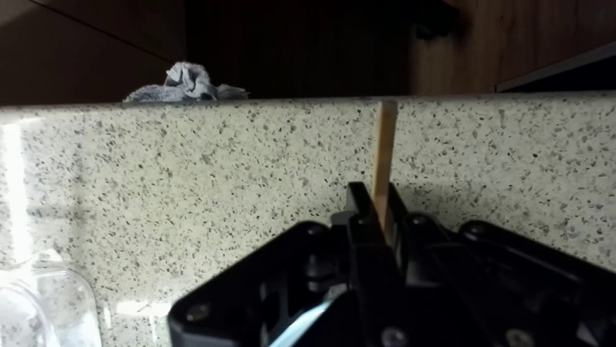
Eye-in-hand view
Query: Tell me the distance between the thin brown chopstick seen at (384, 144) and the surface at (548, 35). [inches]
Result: 45.8 inches.
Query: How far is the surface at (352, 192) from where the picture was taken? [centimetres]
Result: 15.5 centimetres.
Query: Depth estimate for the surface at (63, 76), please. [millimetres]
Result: 594 millimetres.
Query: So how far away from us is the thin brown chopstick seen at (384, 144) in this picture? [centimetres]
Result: 14.2 centimetres.
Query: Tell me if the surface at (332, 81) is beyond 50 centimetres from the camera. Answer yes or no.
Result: Yes.
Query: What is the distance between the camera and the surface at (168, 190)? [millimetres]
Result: 291 millimetres.
